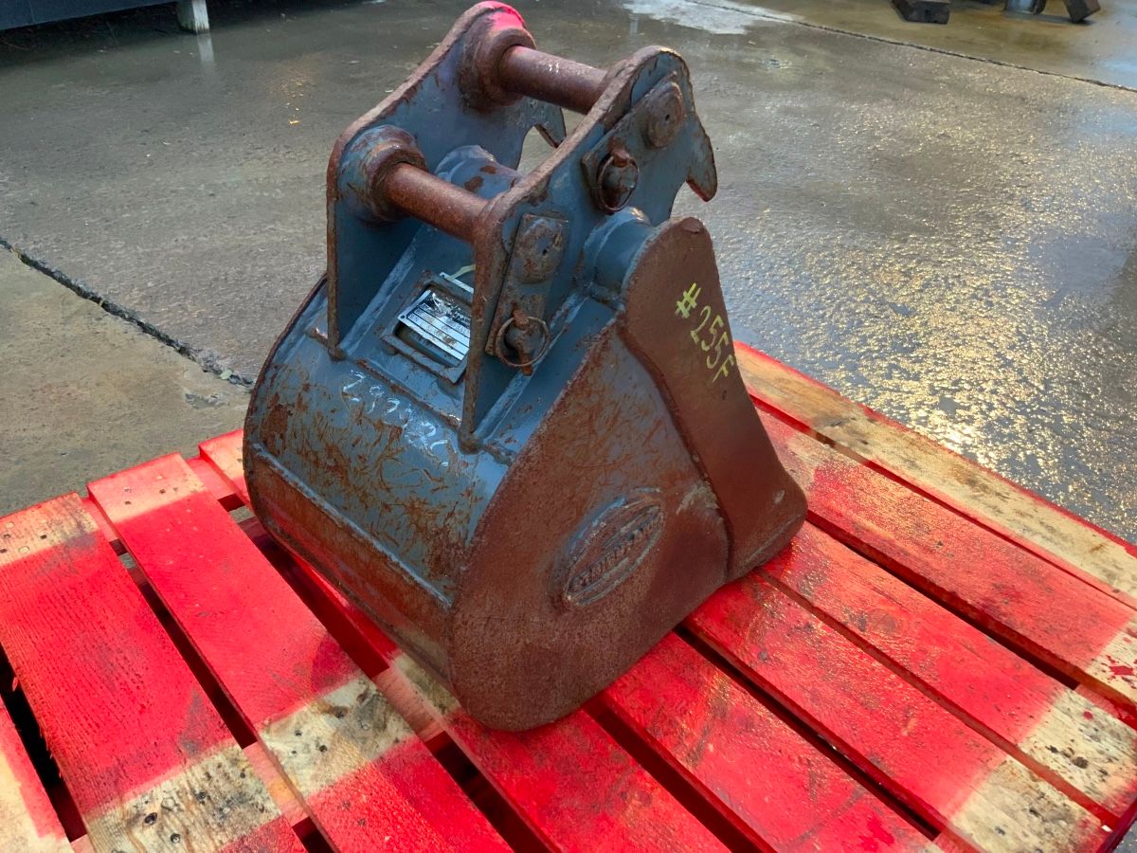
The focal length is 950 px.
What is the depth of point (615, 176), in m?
0.658
